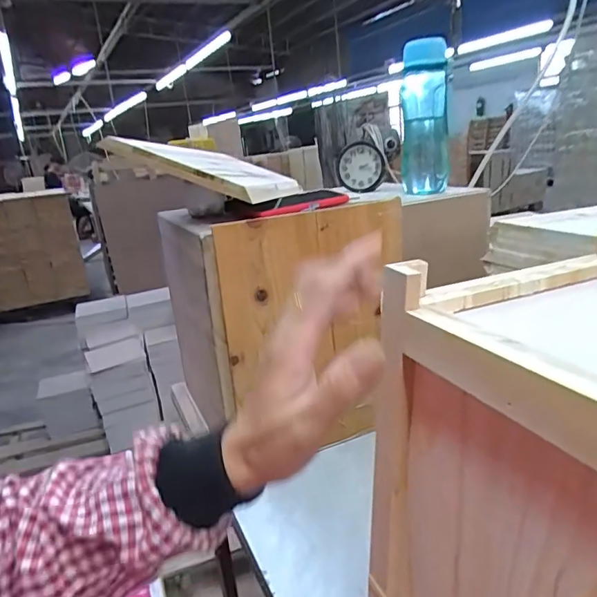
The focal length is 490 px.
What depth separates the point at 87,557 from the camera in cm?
30.3

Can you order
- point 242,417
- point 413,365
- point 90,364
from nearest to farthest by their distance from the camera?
point 413,365, point 242,417, point 90,364

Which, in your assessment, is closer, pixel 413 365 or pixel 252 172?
pixel 413 365

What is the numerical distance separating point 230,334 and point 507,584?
49.4 cm

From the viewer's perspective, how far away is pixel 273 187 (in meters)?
0.80

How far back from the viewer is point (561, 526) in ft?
0.65

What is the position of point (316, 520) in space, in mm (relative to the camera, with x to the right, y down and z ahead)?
(23, 282, 617)

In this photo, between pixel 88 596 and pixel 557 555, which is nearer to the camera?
pixel 557 555

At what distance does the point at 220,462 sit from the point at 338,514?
364 millimetres

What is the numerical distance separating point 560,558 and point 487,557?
0.05 m

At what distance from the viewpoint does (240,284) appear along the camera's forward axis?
0.66 meters

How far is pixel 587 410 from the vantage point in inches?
6.41

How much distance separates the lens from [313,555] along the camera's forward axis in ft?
1.87

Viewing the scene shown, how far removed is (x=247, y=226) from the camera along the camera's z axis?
0.63m

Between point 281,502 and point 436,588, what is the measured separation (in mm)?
395

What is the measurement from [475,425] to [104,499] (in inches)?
8.84

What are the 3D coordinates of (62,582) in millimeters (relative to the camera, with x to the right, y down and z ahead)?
(-143, 172, 294)

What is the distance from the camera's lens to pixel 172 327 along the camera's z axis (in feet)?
6.50

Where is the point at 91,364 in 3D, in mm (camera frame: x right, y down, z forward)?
(-706, 225, 1661)

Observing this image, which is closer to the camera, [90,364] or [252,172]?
[252,172]

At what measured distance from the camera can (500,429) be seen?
218 mm

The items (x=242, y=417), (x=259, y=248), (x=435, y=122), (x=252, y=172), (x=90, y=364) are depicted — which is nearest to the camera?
(x=242, y=417)

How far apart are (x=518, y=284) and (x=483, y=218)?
51.9 cm
